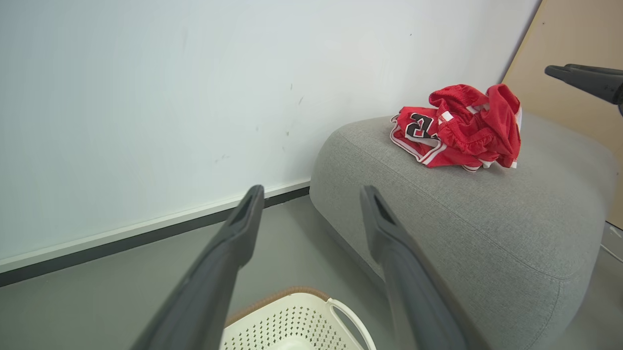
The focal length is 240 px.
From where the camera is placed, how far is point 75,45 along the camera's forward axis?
0.35 metres

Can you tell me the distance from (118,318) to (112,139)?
0.35 m

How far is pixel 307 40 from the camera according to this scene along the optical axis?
57.0cm

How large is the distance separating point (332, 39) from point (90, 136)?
560 millimetres

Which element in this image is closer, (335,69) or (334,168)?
(334,168)

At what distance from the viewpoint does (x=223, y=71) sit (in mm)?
501

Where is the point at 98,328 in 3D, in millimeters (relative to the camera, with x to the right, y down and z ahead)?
(-410, 296, 418)

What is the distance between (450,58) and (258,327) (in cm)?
108.1

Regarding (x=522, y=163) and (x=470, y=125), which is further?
(x=522, y=163)

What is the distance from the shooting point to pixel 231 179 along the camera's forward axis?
0.64 meters

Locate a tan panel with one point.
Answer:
[578,45]

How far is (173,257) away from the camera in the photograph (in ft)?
1.88

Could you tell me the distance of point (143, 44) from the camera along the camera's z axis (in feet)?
1.33

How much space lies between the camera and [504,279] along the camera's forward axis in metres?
0.33

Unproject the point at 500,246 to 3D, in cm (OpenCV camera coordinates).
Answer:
(28.7, 10.9, 34.6)

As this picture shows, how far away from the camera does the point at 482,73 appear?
1.12 meters

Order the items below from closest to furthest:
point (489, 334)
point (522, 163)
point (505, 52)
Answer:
point (489, 334) < point (522, 163) < point (505, 52)

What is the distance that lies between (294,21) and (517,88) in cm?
118.7
